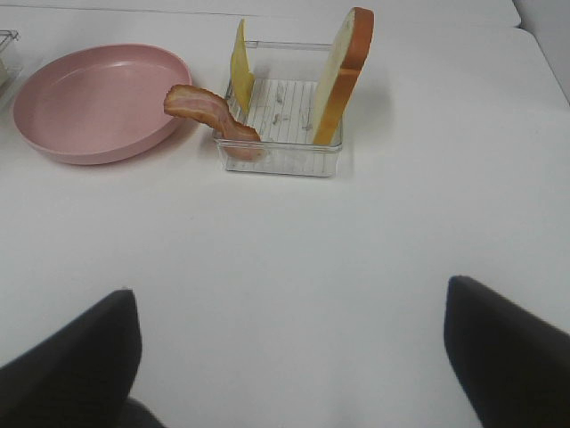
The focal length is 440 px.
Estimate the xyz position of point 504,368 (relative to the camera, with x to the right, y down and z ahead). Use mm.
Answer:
(45, 35, 93)

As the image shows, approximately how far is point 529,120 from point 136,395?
0.49m

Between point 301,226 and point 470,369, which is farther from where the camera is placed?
point 301,226

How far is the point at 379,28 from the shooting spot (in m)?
0.65

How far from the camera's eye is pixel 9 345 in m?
0.36

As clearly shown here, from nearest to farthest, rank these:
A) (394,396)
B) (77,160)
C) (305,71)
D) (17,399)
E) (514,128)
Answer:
(17,399) < (394,396) < (77,160) < (514,128) < (305,71)

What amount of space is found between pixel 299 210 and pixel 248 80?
0.20 m

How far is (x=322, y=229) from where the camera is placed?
16.62 inches

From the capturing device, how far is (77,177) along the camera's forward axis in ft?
1.55

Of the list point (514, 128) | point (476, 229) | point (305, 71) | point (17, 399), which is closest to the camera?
point (17, 399)

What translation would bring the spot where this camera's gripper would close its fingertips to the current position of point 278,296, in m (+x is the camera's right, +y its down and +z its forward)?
(-0.006, 0.052, 0.257)

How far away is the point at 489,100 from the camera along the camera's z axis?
54.0cm

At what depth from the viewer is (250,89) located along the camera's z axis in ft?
1.83

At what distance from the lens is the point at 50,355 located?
85 millimetres

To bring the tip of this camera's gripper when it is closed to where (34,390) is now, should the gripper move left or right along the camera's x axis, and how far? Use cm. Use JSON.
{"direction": "left", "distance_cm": 4.1}

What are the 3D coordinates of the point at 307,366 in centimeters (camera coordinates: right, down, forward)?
(1.7, 12.7, 33.9)

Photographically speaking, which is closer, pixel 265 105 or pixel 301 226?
pixel 301 226

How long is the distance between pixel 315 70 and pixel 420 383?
38.7 centimetres

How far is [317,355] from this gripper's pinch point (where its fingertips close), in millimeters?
243

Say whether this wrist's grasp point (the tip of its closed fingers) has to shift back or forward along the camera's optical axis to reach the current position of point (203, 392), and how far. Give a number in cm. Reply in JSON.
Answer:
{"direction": "forward", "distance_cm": 20.8}

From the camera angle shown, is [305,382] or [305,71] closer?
[305,382]

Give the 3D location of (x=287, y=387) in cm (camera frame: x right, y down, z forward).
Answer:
(0.1, 13.9, 32.9)

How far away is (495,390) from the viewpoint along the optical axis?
0.318ft

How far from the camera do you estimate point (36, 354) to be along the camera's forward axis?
8.5 centimetres

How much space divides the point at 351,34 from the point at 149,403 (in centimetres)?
34.8

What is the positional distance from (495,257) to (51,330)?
0.38 meters

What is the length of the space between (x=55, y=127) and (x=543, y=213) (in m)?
0.53
